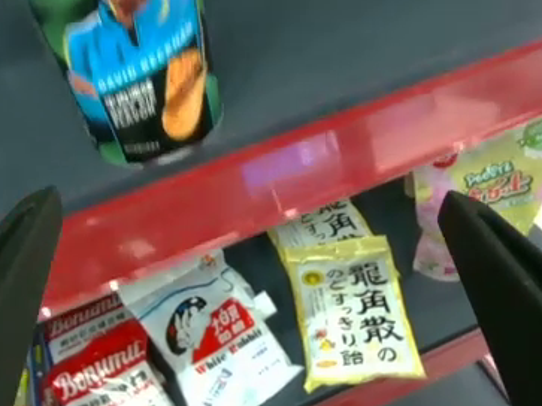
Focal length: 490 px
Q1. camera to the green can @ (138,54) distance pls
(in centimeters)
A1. 17.8 centimeters

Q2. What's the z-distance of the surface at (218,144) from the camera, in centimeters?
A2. 22.2 centimeters

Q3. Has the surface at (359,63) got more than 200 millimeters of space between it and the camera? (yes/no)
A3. Yes

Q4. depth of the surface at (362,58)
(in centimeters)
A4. 25.5 centimeters

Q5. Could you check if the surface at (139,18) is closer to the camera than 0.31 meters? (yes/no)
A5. Yes

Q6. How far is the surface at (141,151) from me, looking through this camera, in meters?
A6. 0.208 meters

